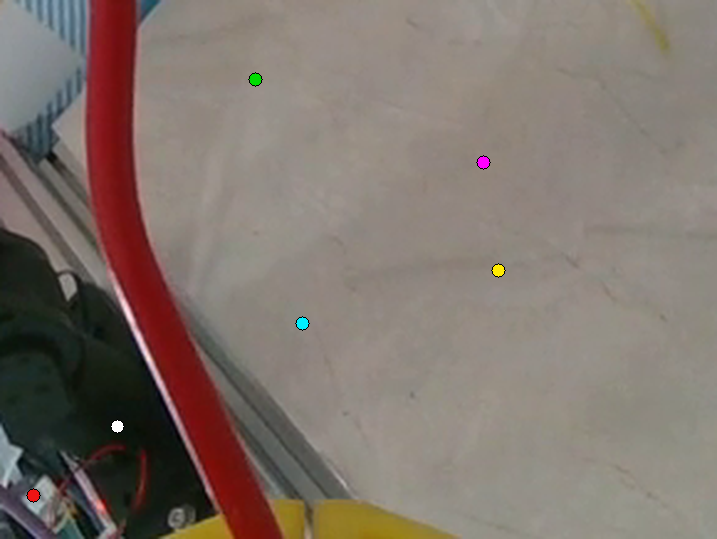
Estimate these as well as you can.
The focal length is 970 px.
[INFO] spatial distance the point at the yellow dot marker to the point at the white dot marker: 217 mm.
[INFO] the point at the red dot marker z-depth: 537 mm.
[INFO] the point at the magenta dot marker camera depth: 511 mm.
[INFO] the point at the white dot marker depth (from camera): 519 mm.
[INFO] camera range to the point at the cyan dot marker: 527 mm.
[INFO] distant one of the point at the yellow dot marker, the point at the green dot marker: The point at the green dot marker.
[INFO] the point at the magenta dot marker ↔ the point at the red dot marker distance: 306 mm.
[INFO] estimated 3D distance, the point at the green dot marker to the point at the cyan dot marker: 190 mm.
